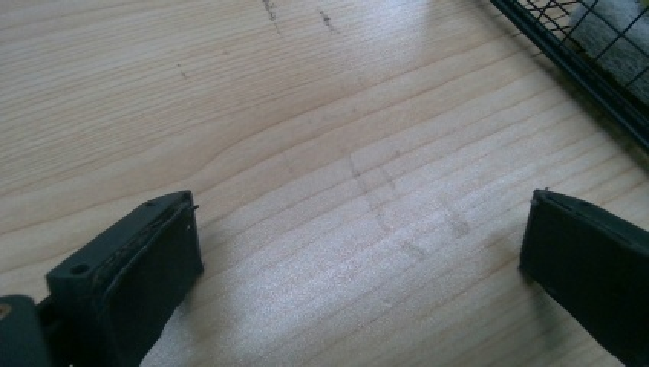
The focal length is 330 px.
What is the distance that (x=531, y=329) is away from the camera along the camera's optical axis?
0.287ft

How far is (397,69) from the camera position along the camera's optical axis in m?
0.129

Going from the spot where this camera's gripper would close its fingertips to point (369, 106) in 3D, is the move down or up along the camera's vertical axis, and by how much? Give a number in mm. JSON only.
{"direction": "up", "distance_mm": 36}

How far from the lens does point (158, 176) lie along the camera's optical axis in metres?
0.109

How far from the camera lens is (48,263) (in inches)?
3.78

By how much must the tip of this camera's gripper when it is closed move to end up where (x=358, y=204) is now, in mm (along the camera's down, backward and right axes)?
(-1, 10, 1)

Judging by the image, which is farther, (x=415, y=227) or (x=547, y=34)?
(x=547, y=34)

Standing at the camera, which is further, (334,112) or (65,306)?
(334,112)

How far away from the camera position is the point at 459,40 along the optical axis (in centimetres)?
13.6

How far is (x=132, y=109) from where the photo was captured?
0.121m

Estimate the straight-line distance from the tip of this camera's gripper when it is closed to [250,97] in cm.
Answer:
5.5

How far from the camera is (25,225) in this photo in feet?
0.332

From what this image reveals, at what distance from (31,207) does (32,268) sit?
0.068ft

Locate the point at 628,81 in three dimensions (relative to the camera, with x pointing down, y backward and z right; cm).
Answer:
(-3.3, -10.8, 9.9)

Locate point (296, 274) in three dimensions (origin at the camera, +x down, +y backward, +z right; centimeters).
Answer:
(2.6, -9.4, -0.8)

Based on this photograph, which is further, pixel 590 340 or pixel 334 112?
pixel 334 112

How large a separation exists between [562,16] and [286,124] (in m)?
0.127

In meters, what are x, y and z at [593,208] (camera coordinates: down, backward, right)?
(0.005, -0.071, 0.058)

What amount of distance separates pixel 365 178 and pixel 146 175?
7.2 centimetres

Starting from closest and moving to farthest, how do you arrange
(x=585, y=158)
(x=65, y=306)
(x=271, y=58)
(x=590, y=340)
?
(x=65, y=306) → (x=590, y=340) → (x=585, y=158) → (x=271, y=58)

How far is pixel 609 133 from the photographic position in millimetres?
115

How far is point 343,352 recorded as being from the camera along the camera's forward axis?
0.086 metres

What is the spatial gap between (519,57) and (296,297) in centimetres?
12.5

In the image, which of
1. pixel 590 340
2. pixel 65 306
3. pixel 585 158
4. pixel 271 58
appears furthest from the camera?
pixel 271 58

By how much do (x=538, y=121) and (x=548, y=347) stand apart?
7.4 centimetres

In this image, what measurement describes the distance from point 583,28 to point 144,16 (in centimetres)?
17.4

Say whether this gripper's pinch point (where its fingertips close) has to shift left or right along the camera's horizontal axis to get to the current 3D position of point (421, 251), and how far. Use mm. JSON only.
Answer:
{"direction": "right", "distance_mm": 19}
